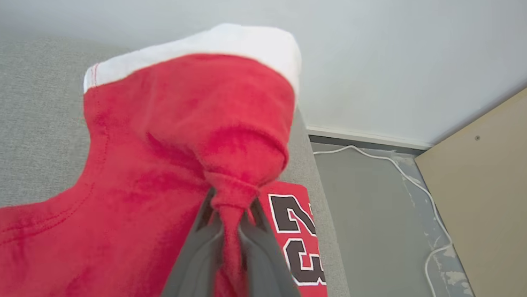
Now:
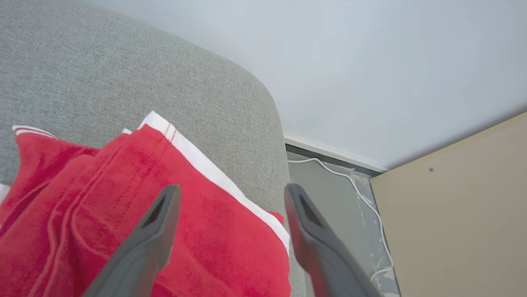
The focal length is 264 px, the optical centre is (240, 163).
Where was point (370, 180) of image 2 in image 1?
[415, 160]
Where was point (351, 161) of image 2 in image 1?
[390, 143]
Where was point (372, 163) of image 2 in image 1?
[413, 142]
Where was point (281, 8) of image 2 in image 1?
[287, 15]
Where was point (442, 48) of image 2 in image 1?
[453, 15]
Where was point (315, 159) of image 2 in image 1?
[351, 146]
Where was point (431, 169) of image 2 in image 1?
[477, 137]
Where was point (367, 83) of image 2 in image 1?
[385, 64]
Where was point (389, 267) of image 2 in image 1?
[448, 246]
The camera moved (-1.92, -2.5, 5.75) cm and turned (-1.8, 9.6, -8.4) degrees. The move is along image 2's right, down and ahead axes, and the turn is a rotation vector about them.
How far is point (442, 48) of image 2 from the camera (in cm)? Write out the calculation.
Same point in image 1: (453, 15)
Lens distortion: too large to triangulate
Depth ≈ 46.5 cm
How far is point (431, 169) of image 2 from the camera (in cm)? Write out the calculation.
Same point in image 1: (477, 137)
Lens distortion: too large to triangulate
Depth ≈ 77.5 cm
